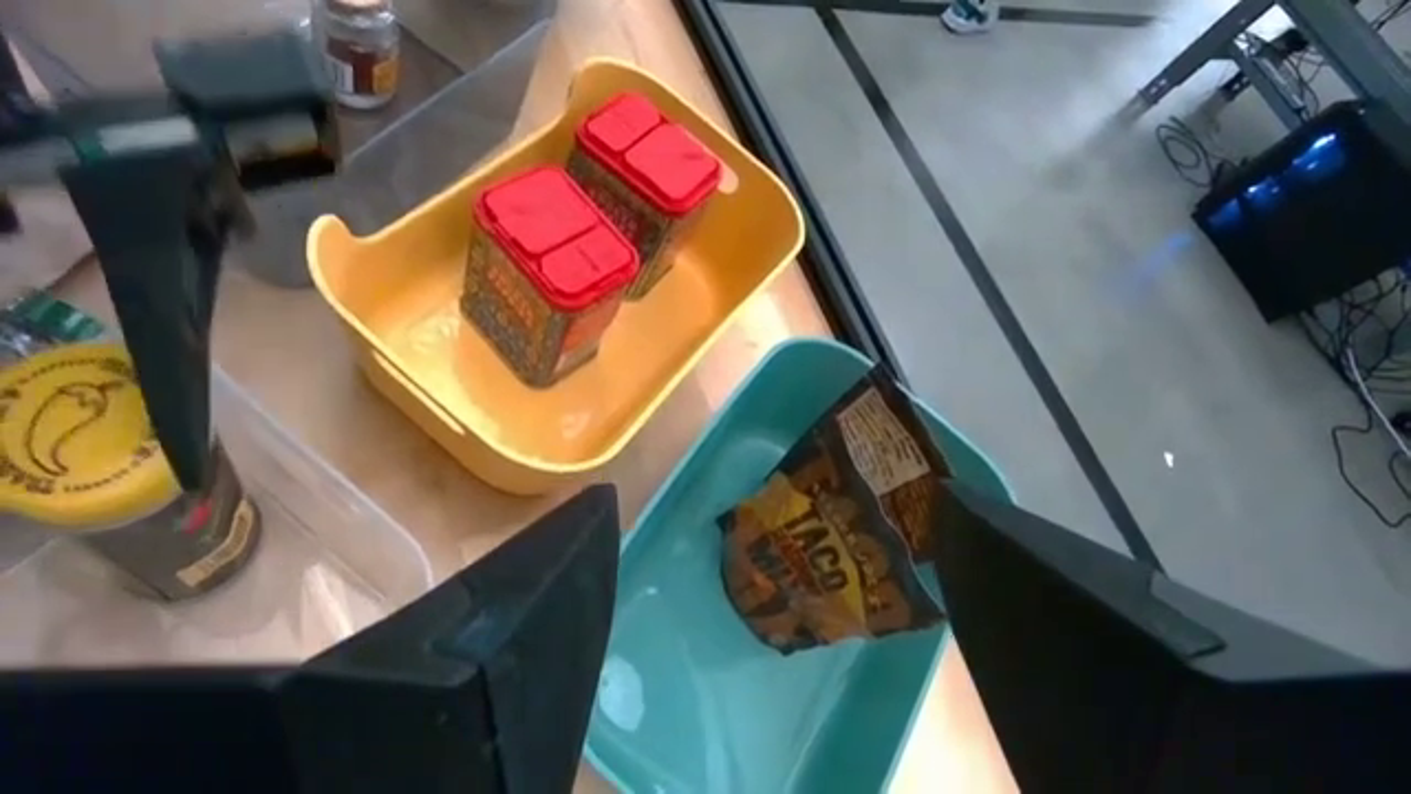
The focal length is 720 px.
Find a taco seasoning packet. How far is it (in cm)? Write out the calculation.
Location: (849, 530)
Endpoints: (814, 426), (853, 638)
Span in pixels = sqrt((853 - 814)^2 + (638 - 426)^2) = 216 px
Actual span: about 8.4 cm
Distance = focal length * actual span / span in pixels = 720 * 8.4 / 216 = 28.0 cm
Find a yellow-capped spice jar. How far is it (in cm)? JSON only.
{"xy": [100, 475], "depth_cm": 17.8}
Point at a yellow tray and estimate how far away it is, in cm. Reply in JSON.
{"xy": [739, 232], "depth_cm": 38.9}
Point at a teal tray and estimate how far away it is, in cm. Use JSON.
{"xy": [728, 706], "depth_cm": 31.9}
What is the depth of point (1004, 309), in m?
1.821
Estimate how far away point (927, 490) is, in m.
0.280
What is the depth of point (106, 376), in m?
0.188
